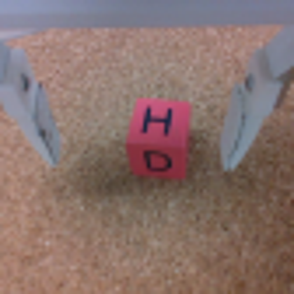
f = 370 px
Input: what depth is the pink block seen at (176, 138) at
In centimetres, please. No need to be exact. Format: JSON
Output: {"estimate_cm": 20}
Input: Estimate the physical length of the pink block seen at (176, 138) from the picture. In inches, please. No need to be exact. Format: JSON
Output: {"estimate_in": 2}
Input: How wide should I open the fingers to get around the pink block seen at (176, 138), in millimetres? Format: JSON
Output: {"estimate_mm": 34}
